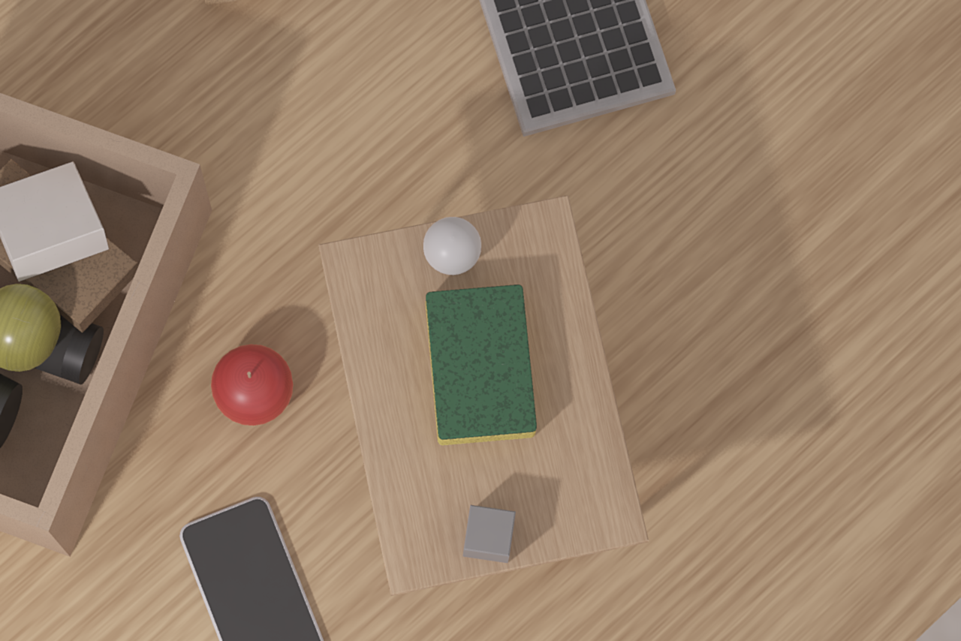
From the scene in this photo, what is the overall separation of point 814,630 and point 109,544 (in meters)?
0.552

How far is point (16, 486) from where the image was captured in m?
1.931

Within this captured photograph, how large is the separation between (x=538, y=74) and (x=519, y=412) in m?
0.351

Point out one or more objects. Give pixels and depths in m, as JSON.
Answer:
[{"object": "block", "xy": [489, 534], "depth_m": 1.759}, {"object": "box", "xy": [49, 221], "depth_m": 1.880}]

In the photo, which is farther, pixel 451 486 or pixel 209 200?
pixel 209 200

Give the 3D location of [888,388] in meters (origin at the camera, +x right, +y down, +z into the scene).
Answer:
(0.325, 0.054, 1.974)

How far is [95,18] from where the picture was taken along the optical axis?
2.032 m

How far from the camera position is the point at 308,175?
2.004m

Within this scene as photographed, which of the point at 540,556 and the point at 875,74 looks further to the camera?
the point at 875,74

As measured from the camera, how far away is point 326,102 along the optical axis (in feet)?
6.627

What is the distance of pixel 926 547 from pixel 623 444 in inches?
11.47

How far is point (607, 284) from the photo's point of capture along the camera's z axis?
1988 millimetres

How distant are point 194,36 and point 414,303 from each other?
0.349 m

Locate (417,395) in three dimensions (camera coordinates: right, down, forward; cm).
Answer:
(-4.7, 5.5, 181.6)

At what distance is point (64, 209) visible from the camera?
188.7cm

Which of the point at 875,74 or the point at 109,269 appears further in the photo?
the point at 875,74

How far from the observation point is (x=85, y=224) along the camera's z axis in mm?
1878

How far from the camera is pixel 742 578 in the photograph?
6.340ft
